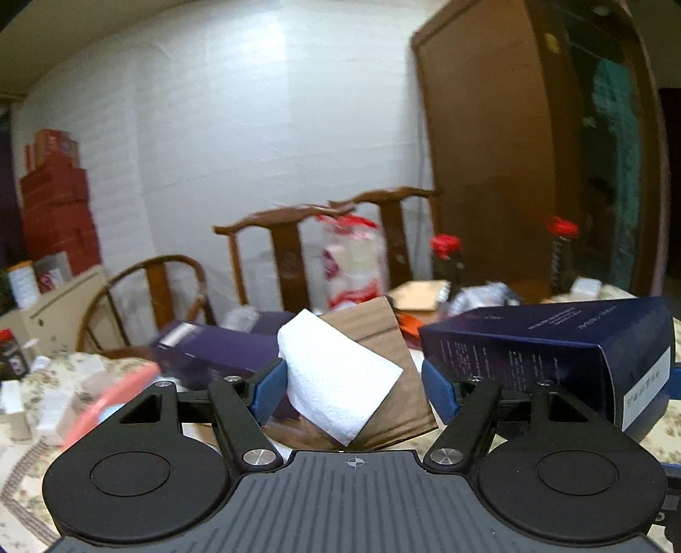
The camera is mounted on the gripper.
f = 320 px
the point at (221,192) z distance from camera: 132.5 cm
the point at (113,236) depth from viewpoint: 129.5 cm
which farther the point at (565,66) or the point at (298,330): The point at (565,66)
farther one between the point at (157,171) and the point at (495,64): The point at (157,171)
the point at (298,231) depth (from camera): 110.3 cm
